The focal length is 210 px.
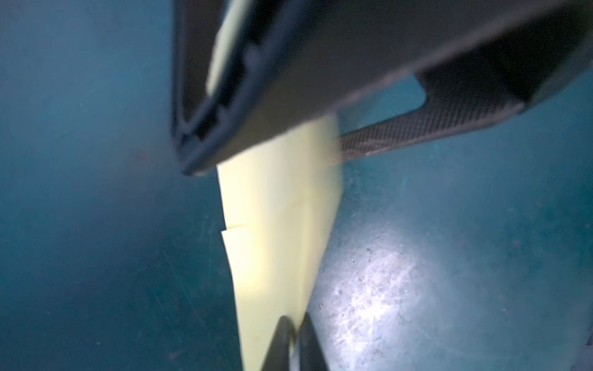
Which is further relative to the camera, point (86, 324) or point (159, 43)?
point (159, 43)

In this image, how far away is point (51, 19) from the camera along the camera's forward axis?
148mm

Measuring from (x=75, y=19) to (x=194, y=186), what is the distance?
146mm

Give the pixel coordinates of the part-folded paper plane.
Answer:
(279,209)

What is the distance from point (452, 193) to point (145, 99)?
8.27 inches

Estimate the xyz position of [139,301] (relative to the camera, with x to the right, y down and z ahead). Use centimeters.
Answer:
(-9.3, 6.1, 12.4)

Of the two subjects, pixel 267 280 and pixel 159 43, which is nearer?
pixel 267 280

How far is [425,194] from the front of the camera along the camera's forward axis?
0.433 feet

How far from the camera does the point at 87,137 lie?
0.138 meters

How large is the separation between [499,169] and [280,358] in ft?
0.545

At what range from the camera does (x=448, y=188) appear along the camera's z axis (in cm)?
13.2

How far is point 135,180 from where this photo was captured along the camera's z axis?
0.133 m

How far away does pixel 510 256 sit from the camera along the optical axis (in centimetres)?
12.7

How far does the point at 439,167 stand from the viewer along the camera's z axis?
0.440 feet

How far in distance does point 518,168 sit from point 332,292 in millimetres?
143

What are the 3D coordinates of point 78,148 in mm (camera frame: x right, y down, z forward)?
(-142, -27, 137)

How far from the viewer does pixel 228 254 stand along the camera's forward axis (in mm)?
125
